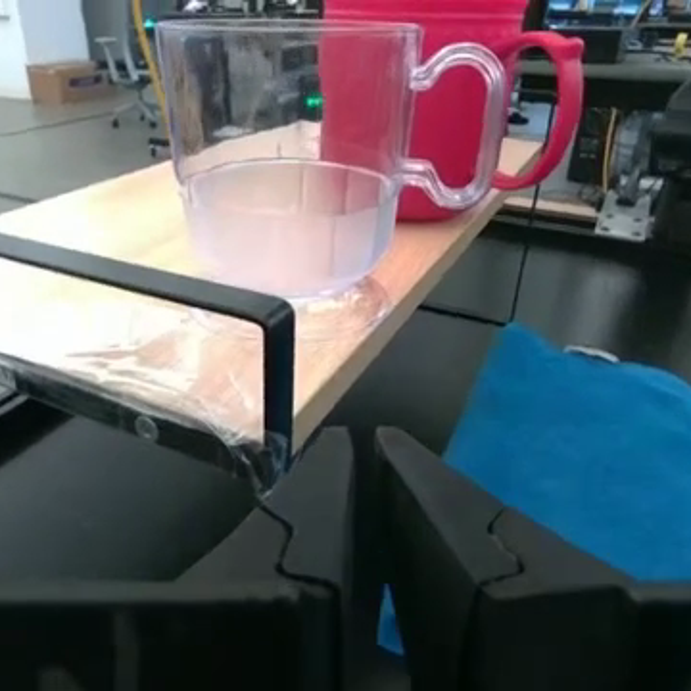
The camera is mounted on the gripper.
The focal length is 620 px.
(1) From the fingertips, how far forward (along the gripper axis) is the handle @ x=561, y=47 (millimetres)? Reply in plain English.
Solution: The fingertips would come level with the handle @ x=561, y=47 after a forward move of 152 millimetres.
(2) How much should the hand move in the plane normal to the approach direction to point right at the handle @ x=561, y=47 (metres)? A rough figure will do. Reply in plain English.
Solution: The alignment correction needed for the handle @ x=561, y=47 in the gripper's frame is 0.08 metres right and 0.08 metres up.
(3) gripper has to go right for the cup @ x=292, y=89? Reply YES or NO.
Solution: NO
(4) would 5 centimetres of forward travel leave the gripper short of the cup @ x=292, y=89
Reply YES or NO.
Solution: YES
